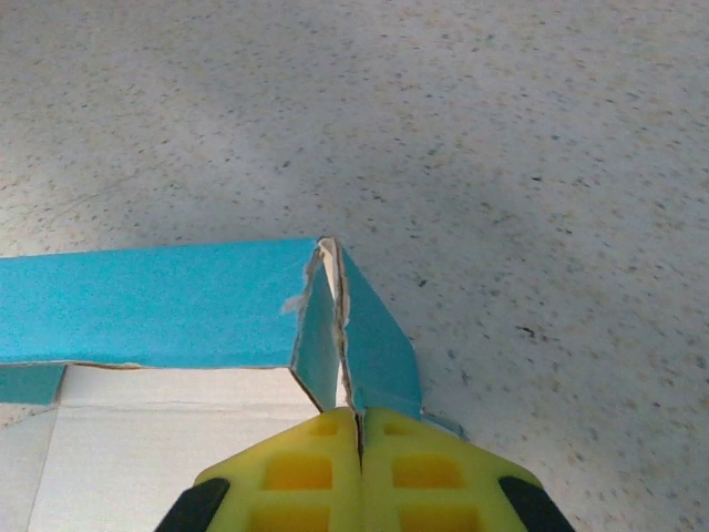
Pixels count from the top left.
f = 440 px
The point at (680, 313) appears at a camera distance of 180 mm.
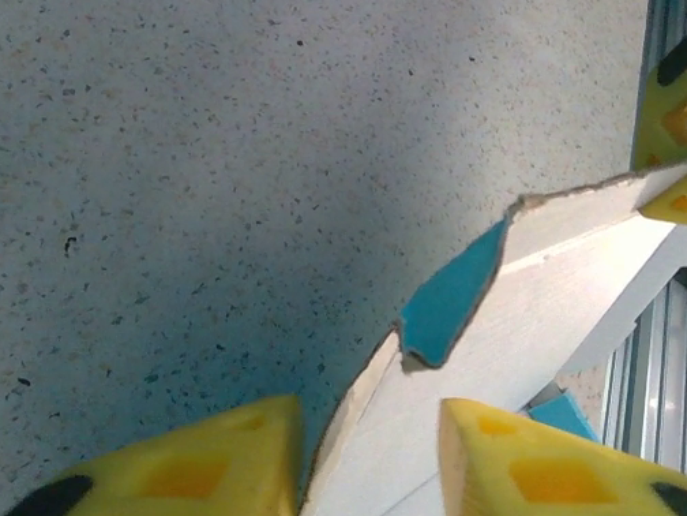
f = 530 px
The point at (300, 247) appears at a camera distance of 258 mm.
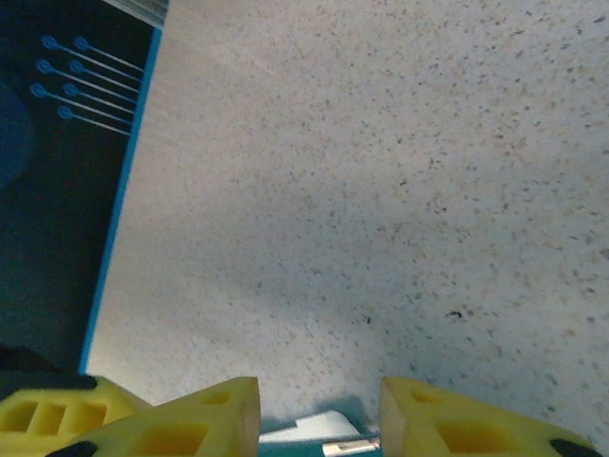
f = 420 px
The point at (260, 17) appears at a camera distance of 409 mm.
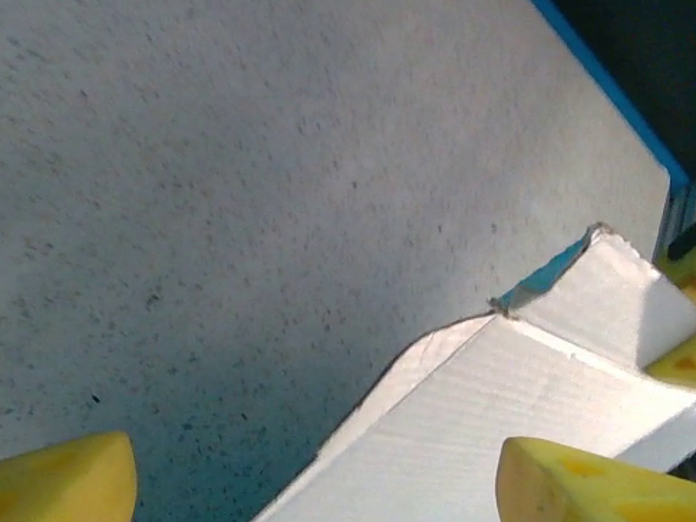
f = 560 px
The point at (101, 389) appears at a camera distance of 236 mm.
